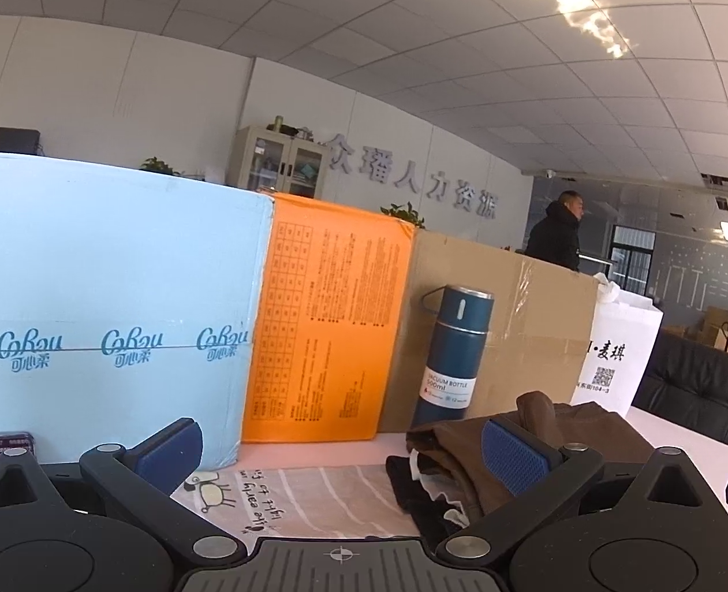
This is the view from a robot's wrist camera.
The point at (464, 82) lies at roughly 138.5 in from the camera.
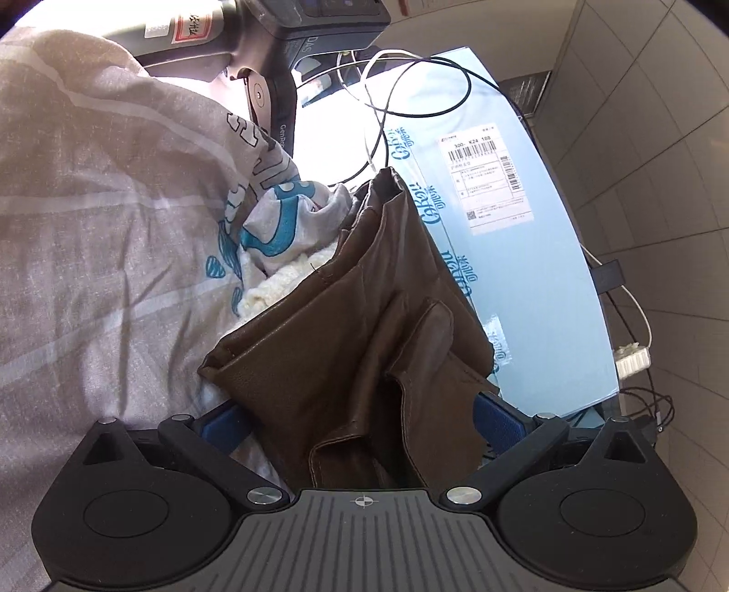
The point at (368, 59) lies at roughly 12.4 in from the camera.
